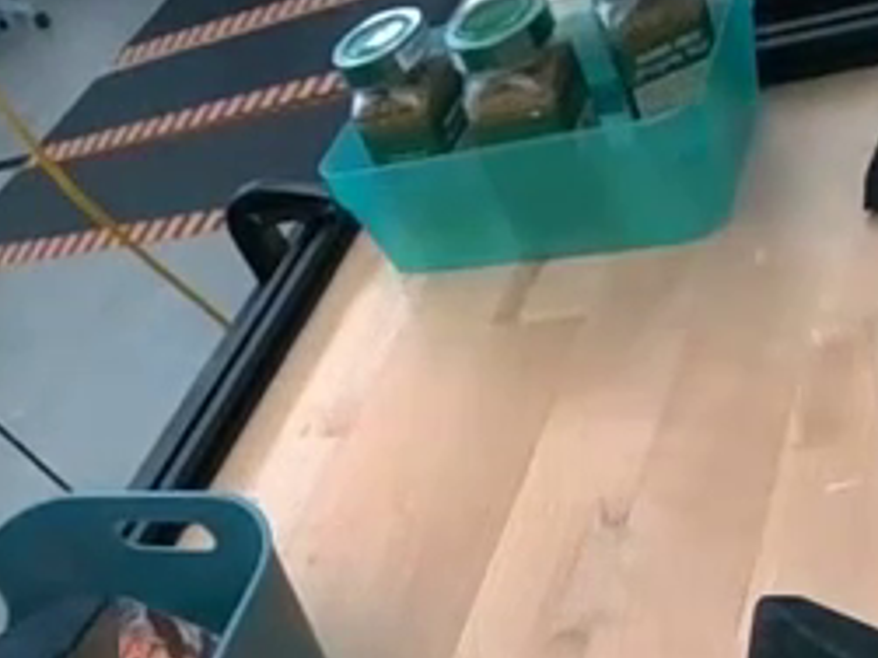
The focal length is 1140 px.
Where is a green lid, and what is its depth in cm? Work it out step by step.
Location: (505, 22)
Edge pixels: (445, 37), (552, 19)
Span in pixels = sqrt((552 - 445)^2 + (37 - 19)^2) = 109 px
Physical span ≈ 4.6 cm
Depth = focal length * physical span / span in pixels = 1140 * 4.6 / 109 = 48.1 cm
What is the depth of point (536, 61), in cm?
48.1
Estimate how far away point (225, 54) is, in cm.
356.2
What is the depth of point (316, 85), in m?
3.075
